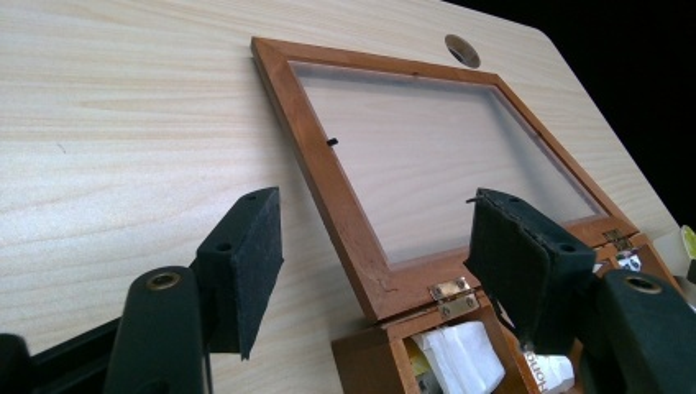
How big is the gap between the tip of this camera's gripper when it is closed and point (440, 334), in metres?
0.07

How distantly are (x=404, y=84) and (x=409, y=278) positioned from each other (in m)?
0.20

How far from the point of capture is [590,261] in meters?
0.07

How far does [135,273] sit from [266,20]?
20.4 cm

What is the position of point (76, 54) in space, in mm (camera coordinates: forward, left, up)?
(186, 143, 75)

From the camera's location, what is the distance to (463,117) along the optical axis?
0.33 meters

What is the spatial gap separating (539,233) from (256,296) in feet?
0.21

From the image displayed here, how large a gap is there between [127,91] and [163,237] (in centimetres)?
8.6

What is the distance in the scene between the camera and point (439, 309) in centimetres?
15.5

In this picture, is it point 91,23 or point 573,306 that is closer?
point 573,306

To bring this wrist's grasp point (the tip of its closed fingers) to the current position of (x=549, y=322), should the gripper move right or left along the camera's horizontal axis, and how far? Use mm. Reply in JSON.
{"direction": "right", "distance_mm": 32}

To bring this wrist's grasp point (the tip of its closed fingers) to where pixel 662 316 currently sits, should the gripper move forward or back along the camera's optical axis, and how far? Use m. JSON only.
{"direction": "back", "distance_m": 0.058}

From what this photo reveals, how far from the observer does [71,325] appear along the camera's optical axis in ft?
0.45

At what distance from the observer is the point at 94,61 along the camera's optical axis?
0.619 feet

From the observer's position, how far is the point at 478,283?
0.569ft

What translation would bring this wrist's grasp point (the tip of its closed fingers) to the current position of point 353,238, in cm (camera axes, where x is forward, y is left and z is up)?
(4.8, 0.7, -1.1)

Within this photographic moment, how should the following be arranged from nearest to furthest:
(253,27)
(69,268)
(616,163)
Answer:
1. (69,268)
2. (253,27)
3. (616,163)

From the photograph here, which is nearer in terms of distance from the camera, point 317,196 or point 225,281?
point 225,281

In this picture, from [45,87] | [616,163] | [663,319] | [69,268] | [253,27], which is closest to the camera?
[663,319]

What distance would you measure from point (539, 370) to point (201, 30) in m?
0.28

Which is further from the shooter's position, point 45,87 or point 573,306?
point 45,87

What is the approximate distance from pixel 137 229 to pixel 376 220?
0.433 ft

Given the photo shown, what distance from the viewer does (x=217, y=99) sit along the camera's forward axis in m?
0.21

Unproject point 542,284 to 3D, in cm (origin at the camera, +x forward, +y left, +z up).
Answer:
(7.2, -3.9, -1.8)

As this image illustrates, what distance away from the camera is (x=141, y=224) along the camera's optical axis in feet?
0.54

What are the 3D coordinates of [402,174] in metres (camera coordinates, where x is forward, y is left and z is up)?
(0.257, -0.040, 0.016)

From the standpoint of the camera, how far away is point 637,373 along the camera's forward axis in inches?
1.94
